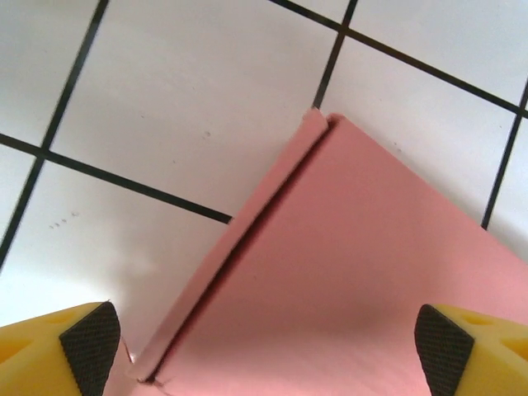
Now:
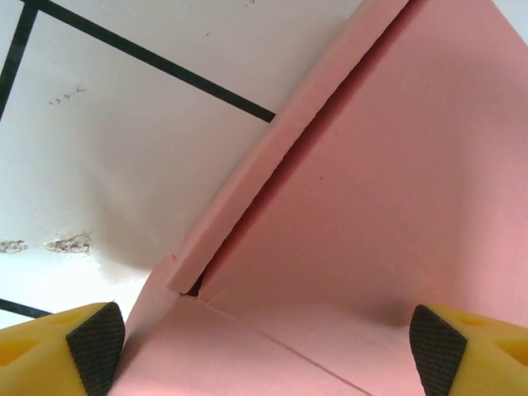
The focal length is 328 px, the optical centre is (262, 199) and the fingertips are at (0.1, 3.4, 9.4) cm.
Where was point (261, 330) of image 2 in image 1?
out of view
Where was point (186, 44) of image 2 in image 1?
[157, 170]
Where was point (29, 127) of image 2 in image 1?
[33, 247]
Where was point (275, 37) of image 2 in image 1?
[229, 158]
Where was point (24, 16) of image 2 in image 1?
[34, 165]
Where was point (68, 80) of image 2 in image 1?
[65, 208]
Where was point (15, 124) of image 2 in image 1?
[23, 244]
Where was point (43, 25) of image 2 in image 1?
[48, 170]
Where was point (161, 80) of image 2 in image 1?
[137, 200]
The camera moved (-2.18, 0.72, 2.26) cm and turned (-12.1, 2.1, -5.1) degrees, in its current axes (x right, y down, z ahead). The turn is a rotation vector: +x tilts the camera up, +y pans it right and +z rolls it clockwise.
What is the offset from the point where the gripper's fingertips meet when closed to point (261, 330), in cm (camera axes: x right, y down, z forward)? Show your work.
Match in image 1: out of view, so can't triangulate
Depth by eye ≈ 9.1 cm
Right of the camera = (x - centre x) × depth / focal length = (261 - 262) × 9.1 / 328 = 0.0 cm
Down from the camera = (y - centre y) × depth / focal length = (330 - 199) × 9.1 / 328 = 3.6 cm
Offset = (right, down, depth) - fingertips = (0.0, 3.6, 9.1) - (0.1, 3.4, 9.4) = (-0.1, 0.2, -0.3) cm
If I closed now, would that point be between the fingertips? yes
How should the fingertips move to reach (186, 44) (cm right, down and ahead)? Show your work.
Match in image 1: (157, 170)
Lens distortion: small
With the camera's turn undone = (157, 170) rotated by (12.1, -2.1, 5.1) degrees = (145, 86)
Shift in y = 86 - 44 = 42 px
Pixels from centre = 86 - 199 = -113 px
Depth = (focal length × move down - pixels from centre × move ahead) / shift = (328 × 0.72 - (-113) × 2.26) / 42 = (236.16 - (-255.38)) / 42 = 491.54 / 42 = 11.7 cm
Right of the camera = (x - centre x) × depth / focal length = (186 - 262) × 11.7 / 328 = -2.7 cm
Down from the camera = (y - centre y) × depth / focal length = (44 - 199) × 11.7 / 328 = -5.5 cm
Offset = (right, down, depth) - fingertips = (-2.7, -5.5, 11.7) - (0.1, 3.4, 9.4) = (-2.8, -8.9, 2.3) cm
If I closed now, would that point be between the fingertips? no
